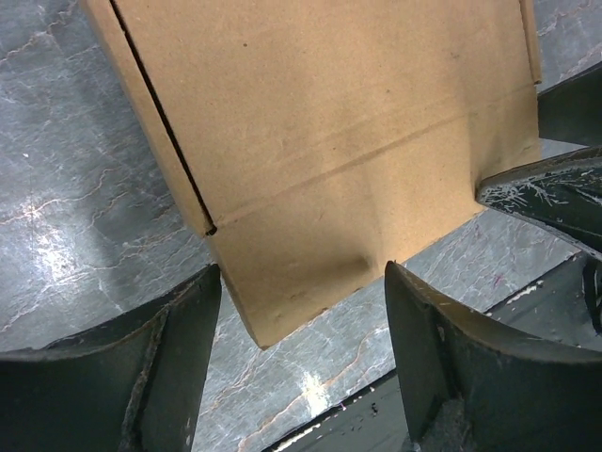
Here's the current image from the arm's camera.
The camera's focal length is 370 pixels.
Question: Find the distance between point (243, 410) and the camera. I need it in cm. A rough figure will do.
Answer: 20cm

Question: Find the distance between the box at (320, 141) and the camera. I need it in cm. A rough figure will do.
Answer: 14cm

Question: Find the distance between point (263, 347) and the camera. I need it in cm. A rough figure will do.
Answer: 14cm

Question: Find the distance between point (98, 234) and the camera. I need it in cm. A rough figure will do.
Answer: 16cm

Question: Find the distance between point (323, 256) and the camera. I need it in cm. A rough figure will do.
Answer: 15cm

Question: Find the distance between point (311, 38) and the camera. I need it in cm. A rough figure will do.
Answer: 13cm

